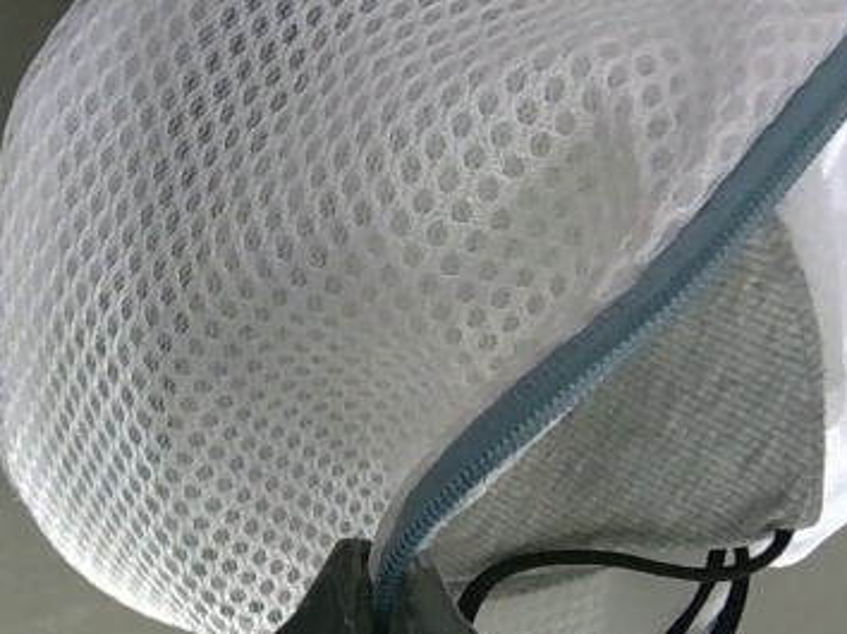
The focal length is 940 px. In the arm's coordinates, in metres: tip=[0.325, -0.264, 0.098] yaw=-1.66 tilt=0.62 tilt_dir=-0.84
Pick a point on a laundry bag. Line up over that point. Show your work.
Laundry bag: pixel (467, 218)
Going straight down, the gripper lands at: (230, 389)
Gap right in the image ≈ 0.011 m
Gap up in the image ≈ 0.054 m
Image right, in the arm's axes = (cos(yaw), sin(yaw)) = (cos(-1.66), sin(-1.66)) = (-0.089, -0.996)
Image up, in the arm's axes = (-sin(yaw), cos(yaw)) = (0.996, -0.089)
Move = gap right * image right + gap up * image up = 0.011 * (-0.089, -0.996) + 0.054 * (0.996, -0.089) = (0.053, -0.016) m
Goal = tip + move = (0.325, -0.264) + (0.053, -0.016) = (0.378, -0.280) m
Distance to move = sqrt(0.053^2 + (-0.016)^2) = 0.055 m
Lined up before the move (within 0.02 m)? 0.055 >= 0.02, so no
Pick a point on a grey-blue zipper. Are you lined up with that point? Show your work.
Grey-blue zipper: pixel (824, 104)
Going straight down, the gripper lands at: (230, 389)
Gap right in the image ≈ 0.041 m
Gap up in the image ≈ 0.070 m
Image right, in the arm's axes = (cos(yaw), sin(yaw)) = (cos(-1.66), sin(-1.66)) = (-0.089, -0.996)
Image up, in the arm's axes = (-sin(yaw), cos(yaw)) = (0.996, -0.089)
Move = gap right * image right + gap up * image up = 0.041 * (-0.089, -0.996) + 0.070 * (0.996, -0.089) = (0.066, -0.047) m
Goal = tip + move = (0.325, -0.264) + (0.066, -0.047) = (0.391, -0.311) m
Distance to move = sqrt(0.066^2 + (-0.047)^2) = 0.081 m
Lined up (within 0.02 m)? 0.081 >= 0.02, so no
